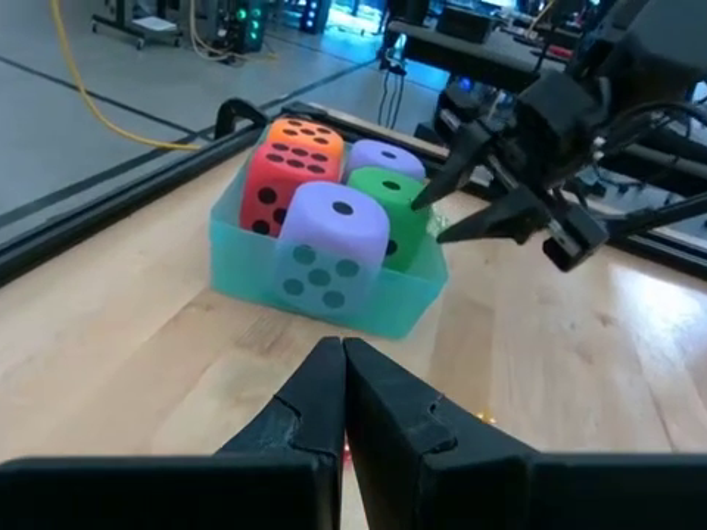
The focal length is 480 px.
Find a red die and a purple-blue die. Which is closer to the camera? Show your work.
Red die: at (287, 164), depth: about 41.5 cm
Purple-blue die: at (333, 233), depth: about 33.5 cm
Comparison: 33.5 < 41.5
Closer: purple-blue die
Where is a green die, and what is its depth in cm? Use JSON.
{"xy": [392, 189], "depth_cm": 43.4}
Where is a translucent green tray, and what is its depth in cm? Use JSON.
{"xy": [402, 296], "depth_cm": 35.2}
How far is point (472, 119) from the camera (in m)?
0.399
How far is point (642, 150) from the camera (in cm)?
90.5
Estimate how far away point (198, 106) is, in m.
3.095
